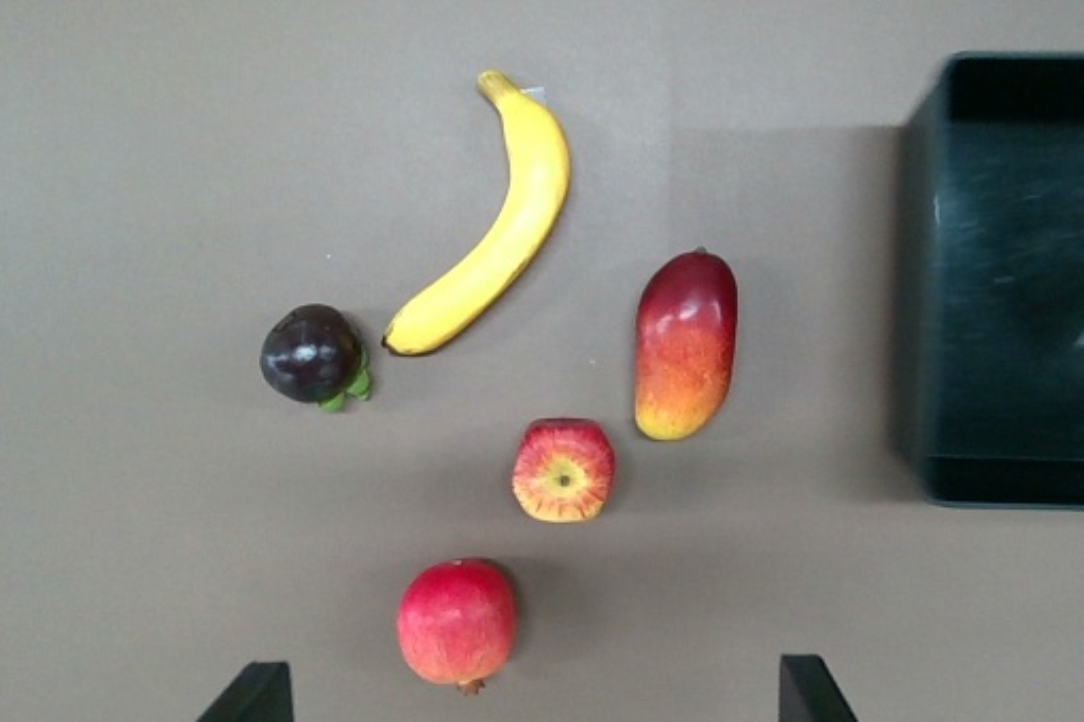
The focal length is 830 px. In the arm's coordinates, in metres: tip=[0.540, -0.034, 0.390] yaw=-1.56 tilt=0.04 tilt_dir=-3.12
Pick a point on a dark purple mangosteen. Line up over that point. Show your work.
Dark purple mangosteen: pixel (313, 357)
Where the gripper would land: (578, 385)
Gap right in the picture ≈ -0.160 m
Gap up in the picture ≈ 0.028 m
Picture right, in the arm's axes = (cos(yaw), sin(yaw)) = (cos(-1.56), sin(-1.56)) = (0.011, -1.000)
Picture up, in the arm's axes = (-sin(yaw), cos(yaw)) = (1.000, 0.011)
Move = gap right · picture right + gap up · picture up = -0.160 · (0.011, -1.000) + 0.028 · (1.000, 0.011) = (0.026, 0.160) m
New position = tip + move = (0.540, -0.034) + (0.026, 0.160) = (0.566, 0.126) m
Length of the move = √(0.026² + 0.160²) = 0.162 m
Already lined up (within 0.02 m)? 0.162 ≥ 0.02, so no
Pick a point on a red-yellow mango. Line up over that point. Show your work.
Red-yellow mango: pixel (683, 345)
Where the gripper would land: (578, 385)
Gap right in the picture ≈ 0.065 m
Gap up in the picture ≈ 0.031 m
Picture right, in the arm's axes = (cos(yaw), sin(yaw)) = (cos(-1.56), sin(-1.56)) = (0.011, -1.000)
Picture up, in the arm's axes = (-sin(yaw), cos(yaw)) = (1.000, 0.011)
Move = gap right · picture right + gap up · picture up = 0.065 · (0.011, -1.000) + 0.031 · (1.000, 0.011) = (0.032, -0.065) m
New position = tip + move = (0.540, -0.034) + (0.032, -0.065) = (0.572, -0.099) m
Length of the move = √(0.032² + (-0.065)²) = 0.072 m
Already lined up (within 0.02 m)? 0.072 ≥ 0.02, so no
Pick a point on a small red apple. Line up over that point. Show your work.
Small red apple: pixel (564, 470)
Where the gripper would land: (578, 385)
Gap right in the picture ≈ -0.008 m
Gap up in the picture ≈ -0.044 m
Picture right, in the arm's axes = (cos(yaw), sin(yaw)) = (cos(-1.56), sin(-1.56)) = (0.011, -1.000)
Picture up, in the arm's axes = (-sin(yaw), cos(yaw)) = (1.000, 0.011)
Move = gap right · picture right + gap up · picture up = -0.008 · (0.011, -1.000) + (-0.044) · (1.000, 0.011) = (-0.044, 0.008) m
New position = tip + move = (0.540, -0.034) + (-0.044, 0.008) = (0.496, -0.026) m
Length of the move = √((-0.044)² + 0.008²) = 0.045 m
Already lined up (within 0.02 m)? 0.045 ≥ 0.02, so no
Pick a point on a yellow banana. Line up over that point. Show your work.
Yellow banana: pixel (498, 232)
Where the gripper would land: (578, 385)
Gap right in the picture ≈ -0.047 m
Gap up in the picture ≈ 0.102 m
Picture right, in the arm's axes = (cos(yaw), sin(yaw)) = (cos(-1.56), sin(-1.56)) = (0.011, -1.000)
Picture up, in the arm's axes = (-sin(yaw), cos(yaw)) = (1.000, 0.011)
Move = gap right · picture right + gap up · picture up = -0.047 · (0.011, -1.000) + 0.102 · (1.000, 0.011) = (0.101, 0.048) m
New position = tip + move = (0.540, -0.034) + (0.101, 0.048) = (0.641, 0.014) m
Length of the move = √(0.101² + 0.048²) = 0.112 m
Already lined up (within 0.02 m)? 0.112 ≥ 0.02, so no
